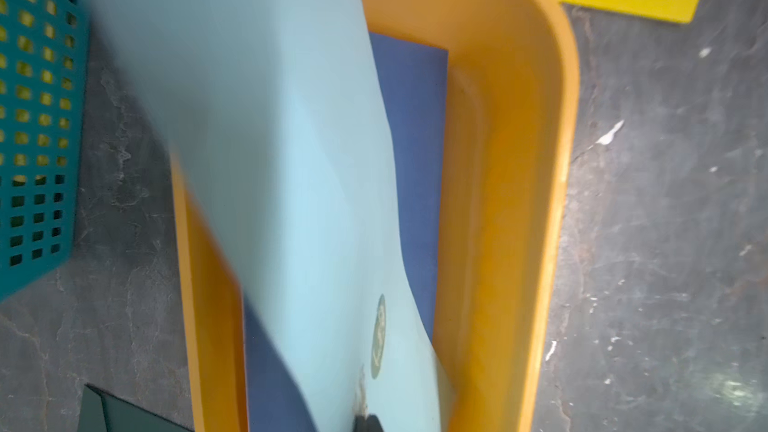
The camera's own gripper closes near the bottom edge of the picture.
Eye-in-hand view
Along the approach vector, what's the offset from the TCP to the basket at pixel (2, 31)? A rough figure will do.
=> 4 inches
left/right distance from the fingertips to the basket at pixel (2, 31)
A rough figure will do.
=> Left by 6 inches
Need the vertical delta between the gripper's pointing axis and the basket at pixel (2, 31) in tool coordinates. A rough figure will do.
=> Up by 4 inches
